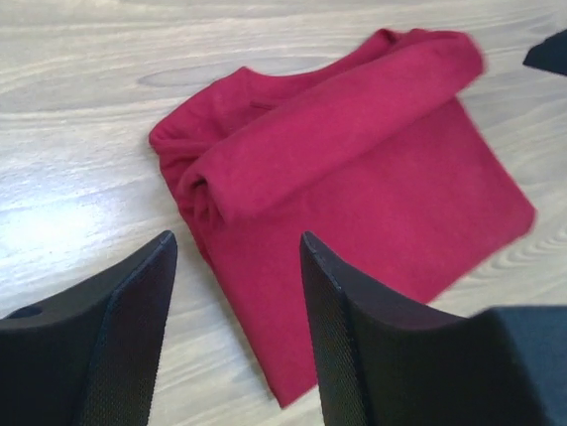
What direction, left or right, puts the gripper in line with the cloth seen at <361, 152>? Right.
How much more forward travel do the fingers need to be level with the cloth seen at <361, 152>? 10.3 cm.
